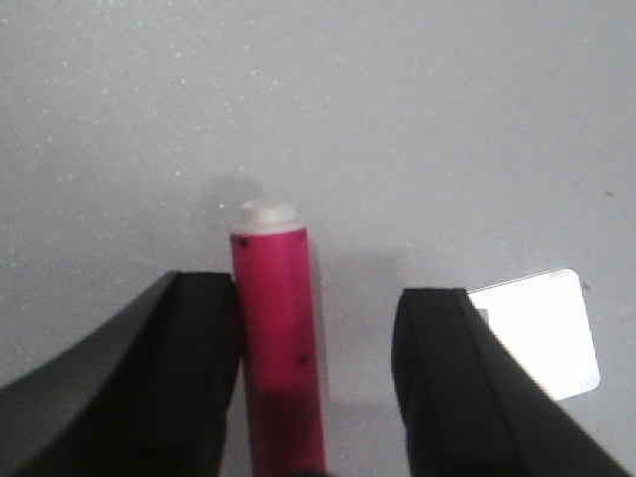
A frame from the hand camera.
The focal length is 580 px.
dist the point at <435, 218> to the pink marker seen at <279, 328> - 51 mm
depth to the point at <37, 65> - 131 mm
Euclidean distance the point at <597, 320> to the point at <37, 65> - 149 mm
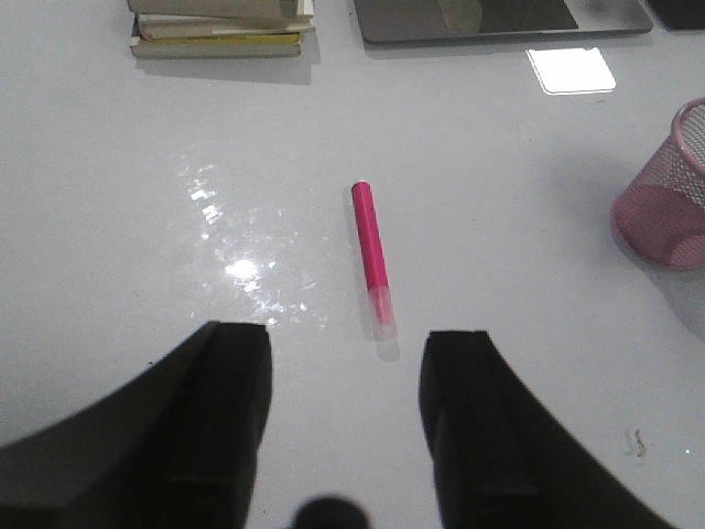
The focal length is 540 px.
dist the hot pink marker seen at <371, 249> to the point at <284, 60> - 231 mm
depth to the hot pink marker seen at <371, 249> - 391 mm
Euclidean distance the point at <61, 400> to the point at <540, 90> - 462 mm
